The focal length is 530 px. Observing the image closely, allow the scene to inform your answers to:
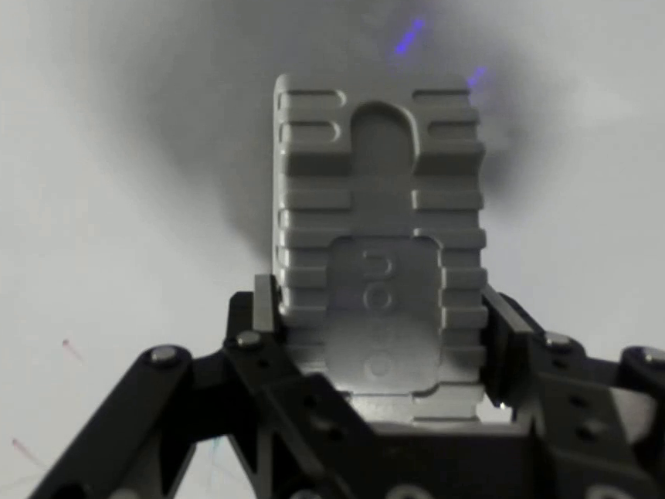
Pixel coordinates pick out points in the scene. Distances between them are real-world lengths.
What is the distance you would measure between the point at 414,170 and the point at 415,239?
0.018 m

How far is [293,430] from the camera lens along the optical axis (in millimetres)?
88

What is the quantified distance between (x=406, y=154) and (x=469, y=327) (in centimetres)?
4.8

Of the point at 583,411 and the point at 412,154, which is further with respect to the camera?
the point at 412,154

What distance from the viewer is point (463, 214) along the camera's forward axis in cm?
14.5

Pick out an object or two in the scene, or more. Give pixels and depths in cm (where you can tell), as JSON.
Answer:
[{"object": "grey ribbed whiteboard eraser", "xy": [381, 195], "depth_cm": 14.2}, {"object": "thin reddish stroke", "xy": [26, 453]}]

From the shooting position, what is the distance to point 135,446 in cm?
8.8

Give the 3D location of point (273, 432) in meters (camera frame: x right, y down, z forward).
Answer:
(-0.011, 0.034, 0.097)

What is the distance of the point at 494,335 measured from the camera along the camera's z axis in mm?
146

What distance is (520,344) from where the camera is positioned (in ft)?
0.438

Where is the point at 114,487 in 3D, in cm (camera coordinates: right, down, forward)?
(-3.4, 3.7, 7.9)

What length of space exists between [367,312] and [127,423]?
68 millimetres

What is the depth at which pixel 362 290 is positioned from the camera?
0.460ft

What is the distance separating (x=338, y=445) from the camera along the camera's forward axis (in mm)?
86

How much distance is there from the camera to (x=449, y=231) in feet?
0.467

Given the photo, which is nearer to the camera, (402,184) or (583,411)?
(583,411)

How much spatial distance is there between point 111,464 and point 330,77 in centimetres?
10.6

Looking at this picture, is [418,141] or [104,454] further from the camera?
[418,141]
